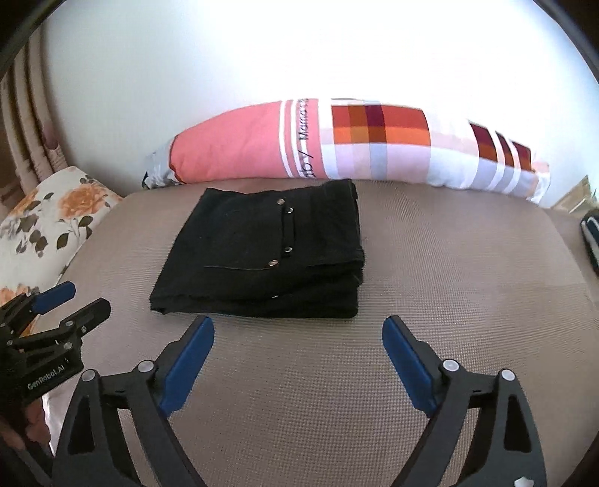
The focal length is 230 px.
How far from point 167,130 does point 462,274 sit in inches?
28.46

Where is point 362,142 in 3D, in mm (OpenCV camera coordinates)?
(109, -189, 346)

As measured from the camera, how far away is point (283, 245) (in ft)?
0.91

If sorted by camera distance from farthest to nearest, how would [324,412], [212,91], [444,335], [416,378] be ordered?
[212,91], [444,335], [324,412], [416,378]

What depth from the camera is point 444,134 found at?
0.995 ft

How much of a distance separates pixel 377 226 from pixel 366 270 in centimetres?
8.8

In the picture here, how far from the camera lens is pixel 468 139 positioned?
29.5 cm

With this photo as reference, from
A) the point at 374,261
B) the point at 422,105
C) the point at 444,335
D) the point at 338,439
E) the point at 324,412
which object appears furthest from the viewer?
the point at 422,105

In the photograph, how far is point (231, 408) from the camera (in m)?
0.17

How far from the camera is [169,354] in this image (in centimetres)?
7.5

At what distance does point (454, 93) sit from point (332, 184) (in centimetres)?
34.4

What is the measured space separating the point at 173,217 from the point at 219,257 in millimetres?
215

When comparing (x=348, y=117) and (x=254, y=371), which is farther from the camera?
(x=348, y=117)

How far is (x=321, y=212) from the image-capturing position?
0.28 meters

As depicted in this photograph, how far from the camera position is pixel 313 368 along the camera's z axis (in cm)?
19.9

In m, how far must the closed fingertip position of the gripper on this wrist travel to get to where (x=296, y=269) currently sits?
0.10

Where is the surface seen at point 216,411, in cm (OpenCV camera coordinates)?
(-7.7, 14.9, 17.3)

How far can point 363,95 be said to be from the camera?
358mm

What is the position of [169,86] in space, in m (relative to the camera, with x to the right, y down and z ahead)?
(-0.328, -0.427, 0.400)

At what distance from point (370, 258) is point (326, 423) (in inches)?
7.89

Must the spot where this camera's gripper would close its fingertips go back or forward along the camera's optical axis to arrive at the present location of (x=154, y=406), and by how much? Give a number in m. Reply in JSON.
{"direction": "back", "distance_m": 0.080}

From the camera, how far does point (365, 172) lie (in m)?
0.39

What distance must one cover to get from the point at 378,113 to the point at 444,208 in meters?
0.20

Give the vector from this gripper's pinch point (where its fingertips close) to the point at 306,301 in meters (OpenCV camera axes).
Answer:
(0.007, 0.011, 0.099)

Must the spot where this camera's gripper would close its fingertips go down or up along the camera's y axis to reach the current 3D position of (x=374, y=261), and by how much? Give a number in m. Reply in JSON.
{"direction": "up", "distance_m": 0.028}

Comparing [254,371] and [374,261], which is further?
[374,261]

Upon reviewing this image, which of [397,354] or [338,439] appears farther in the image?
[338,439]
